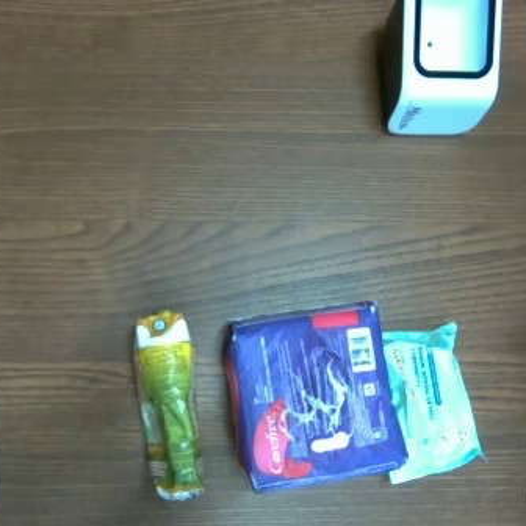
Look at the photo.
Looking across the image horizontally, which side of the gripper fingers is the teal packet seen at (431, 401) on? right
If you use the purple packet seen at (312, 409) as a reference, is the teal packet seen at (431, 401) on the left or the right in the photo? right
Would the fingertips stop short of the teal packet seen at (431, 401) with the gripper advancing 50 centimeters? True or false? false
